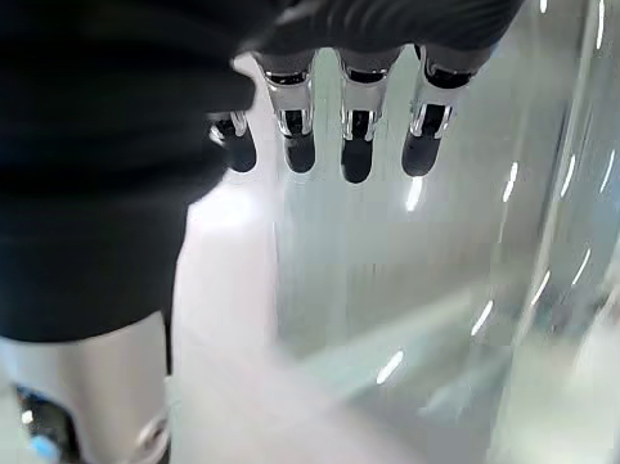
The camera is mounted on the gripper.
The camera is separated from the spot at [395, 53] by 13.5 centimeters.
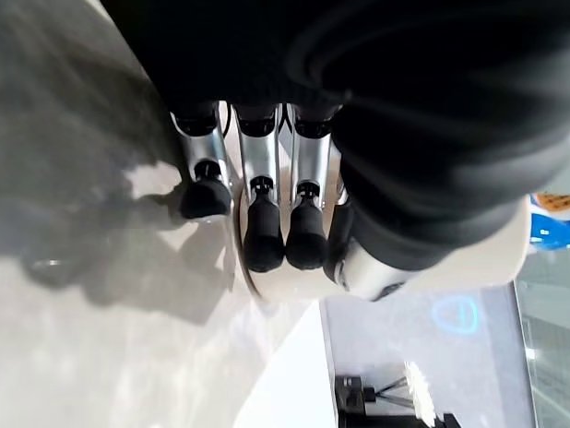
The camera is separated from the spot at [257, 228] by 13.8 centimeters.
